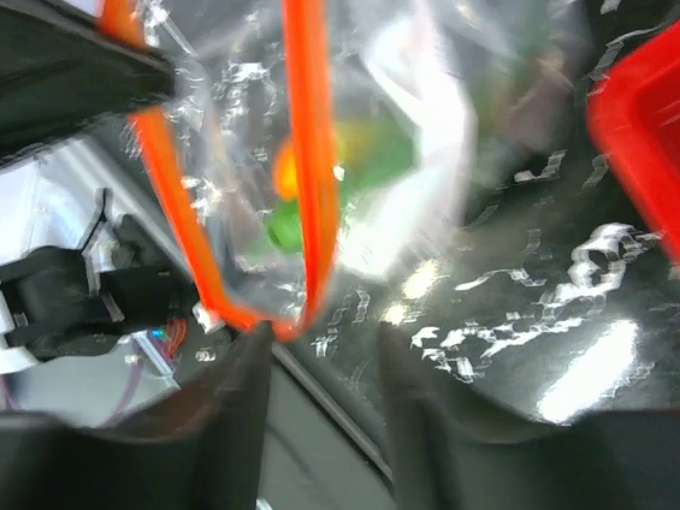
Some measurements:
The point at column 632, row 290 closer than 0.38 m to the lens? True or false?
true
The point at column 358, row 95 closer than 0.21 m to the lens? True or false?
false
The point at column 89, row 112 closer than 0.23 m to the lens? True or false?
true
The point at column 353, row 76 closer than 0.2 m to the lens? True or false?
false
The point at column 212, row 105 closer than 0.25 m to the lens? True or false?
false
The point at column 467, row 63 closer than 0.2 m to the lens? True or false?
false
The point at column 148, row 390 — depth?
0.519 m
